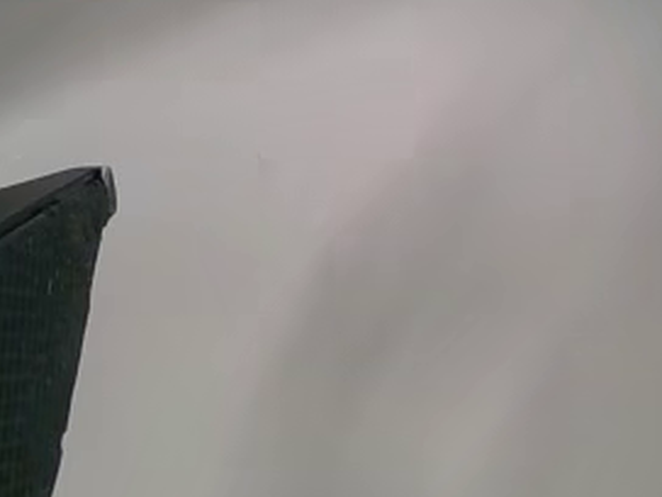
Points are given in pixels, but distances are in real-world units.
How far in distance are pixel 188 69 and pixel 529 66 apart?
87 mm

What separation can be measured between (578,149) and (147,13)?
131 millimetres

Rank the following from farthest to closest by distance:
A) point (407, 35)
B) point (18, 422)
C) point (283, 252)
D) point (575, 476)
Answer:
1. point (407, 35)
2. point (283, 252)
3. point (575, 476)
4. point (18, 422)

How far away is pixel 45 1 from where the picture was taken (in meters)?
0.280

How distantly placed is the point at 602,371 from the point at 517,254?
1.22 inches

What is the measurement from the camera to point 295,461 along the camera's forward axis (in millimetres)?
165

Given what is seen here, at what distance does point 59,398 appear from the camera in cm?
9.0

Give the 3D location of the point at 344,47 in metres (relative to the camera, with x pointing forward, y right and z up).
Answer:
(0.245, 0.003, 0.052)

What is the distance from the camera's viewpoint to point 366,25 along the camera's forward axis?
251 mm

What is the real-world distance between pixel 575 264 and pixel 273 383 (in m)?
0.061

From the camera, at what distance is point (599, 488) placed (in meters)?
0.152

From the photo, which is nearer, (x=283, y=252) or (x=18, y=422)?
(x=18, y=422)

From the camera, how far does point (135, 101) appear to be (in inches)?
9.53

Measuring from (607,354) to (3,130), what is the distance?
15.5 cm

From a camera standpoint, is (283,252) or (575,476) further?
(283,252)

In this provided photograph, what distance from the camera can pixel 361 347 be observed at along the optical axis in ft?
0.587

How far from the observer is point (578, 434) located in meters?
0.159

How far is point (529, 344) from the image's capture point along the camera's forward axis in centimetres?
17.3

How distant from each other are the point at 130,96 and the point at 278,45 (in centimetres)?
4.0

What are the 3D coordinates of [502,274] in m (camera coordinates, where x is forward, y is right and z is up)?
(0.185, 0.033, -0.005)

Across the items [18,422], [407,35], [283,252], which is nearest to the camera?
[18,422]

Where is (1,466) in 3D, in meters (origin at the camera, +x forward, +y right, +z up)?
(0.078, -0.025, -0.016)

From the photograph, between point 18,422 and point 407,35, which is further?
point 407,35
